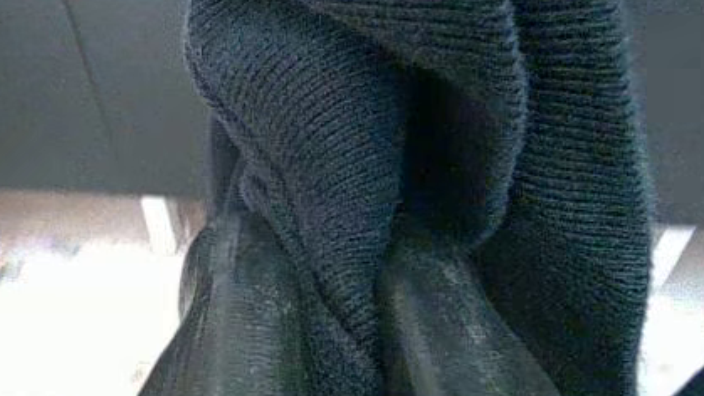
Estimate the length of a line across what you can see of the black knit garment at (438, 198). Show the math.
Physical span ~ 3.9 cm
Endpoints: (281, 238), (641, 149)
Apparent span = sqrt((641 - 281)**2 + (238 - 149)**2) = 371 px
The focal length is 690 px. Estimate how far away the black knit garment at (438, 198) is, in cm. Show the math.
Depth = focal length * physical span / apparent span = 690 * 3.9 / 371 = 7.3 cm
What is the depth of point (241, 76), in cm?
7.3
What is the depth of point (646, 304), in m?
0.079
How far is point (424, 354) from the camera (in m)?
0.063
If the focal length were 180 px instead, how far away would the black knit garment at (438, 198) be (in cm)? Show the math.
Depth = focal length * physical span / apparent span = 180 * 3.9 / 371 = 1.9 cm
